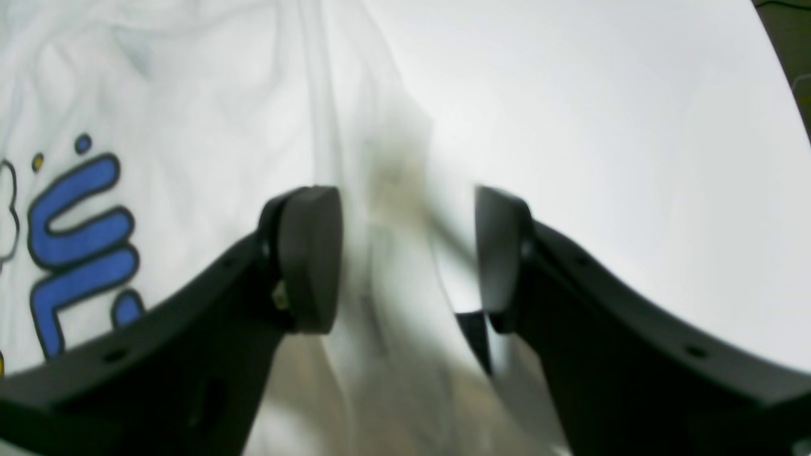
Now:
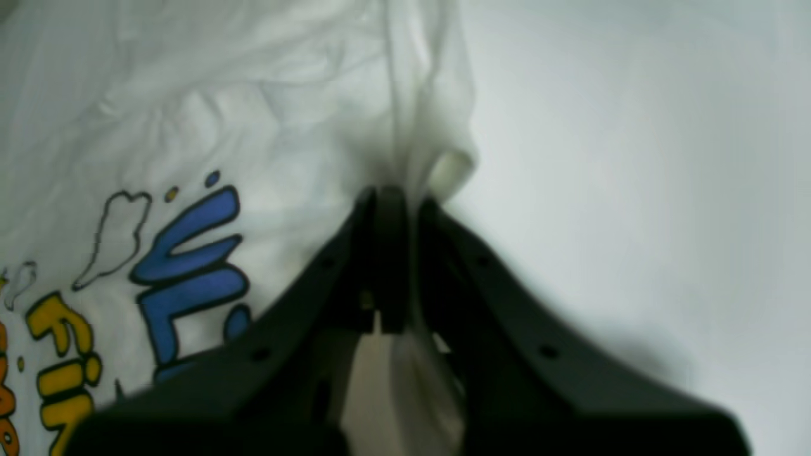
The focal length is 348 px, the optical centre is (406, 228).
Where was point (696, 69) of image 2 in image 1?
out of view
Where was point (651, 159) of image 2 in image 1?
out of view
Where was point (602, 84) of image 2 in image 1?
out of view
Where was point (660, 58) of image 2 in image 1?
out of view
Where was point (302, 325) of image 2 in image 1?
on the gripper
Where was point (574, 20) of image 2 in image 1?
out of view
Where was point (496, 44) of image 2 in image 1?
out of view
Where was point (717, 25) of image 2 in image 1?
out of view
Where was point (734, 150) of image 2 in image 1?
out of view
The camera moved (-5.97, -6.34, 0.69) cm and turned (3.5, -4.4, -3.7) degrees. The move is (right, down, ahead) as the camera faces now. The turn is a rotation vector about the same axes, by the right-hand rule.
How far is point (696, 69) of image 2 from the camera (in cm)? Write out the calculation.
In image 1: out of view, so can't triangulate
Depth ~ 12.8 cm
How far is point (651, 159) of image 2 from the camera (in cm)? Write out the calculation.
In image 1: out of view, so can't triangulate
Depth ~ 12.8 cm
